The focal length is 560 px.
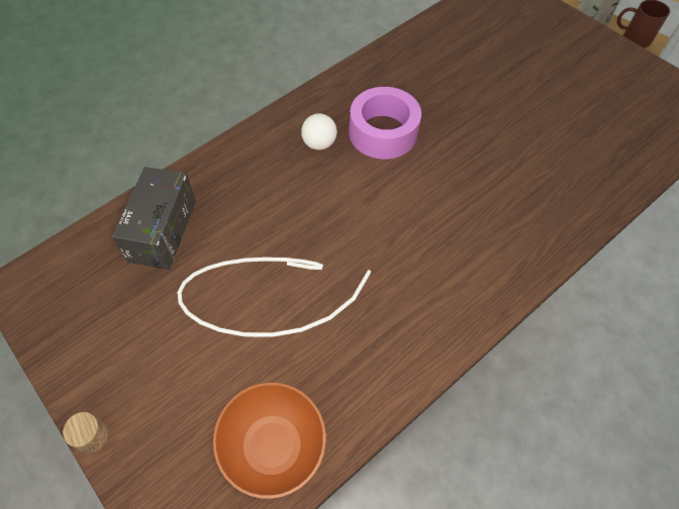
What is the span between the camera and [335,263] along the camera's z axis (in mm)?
813

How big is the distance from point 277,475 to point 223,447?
71 millimetres

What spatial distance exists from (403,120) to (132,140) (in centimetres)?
142.6

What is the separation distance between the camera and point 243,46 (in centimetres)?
231.8

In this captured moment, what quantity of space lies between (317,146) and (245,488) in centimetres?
51.2

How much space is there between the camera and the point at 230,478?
0.626 meters

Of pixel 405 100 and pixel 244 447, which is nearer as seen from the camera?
pixel 244 447

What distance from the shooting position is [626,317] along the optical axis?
174.2 cm

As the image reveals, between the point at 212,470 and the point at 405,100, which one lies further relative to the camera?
the point at 405,100

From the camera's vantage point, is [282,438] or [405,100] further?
[405,100]

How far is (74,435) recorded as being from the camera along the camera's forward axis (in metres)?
0.643

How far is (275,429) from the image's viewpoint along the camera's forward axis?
2.256 ft

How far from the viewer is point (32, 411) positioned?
5.054ft

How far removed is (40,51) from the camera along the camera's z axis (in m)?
2.287

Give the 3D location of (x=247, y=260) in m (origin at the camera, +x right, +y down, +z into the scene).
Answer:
(-0.134, 0.008, 0.806)

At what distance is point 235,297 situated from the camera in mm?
781

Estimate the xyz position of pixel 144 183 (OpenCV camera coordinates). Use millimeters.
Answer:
(-278, -102, 789)

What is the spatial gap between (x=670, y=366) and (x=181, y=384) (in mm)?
1497

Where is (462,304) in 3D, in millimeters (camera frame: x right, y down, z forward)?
(168, 69, 785)

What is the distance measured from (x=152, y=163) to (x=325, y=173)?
129.9 centimetres

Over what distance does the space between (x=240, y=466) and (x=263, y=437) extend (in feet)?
0.140
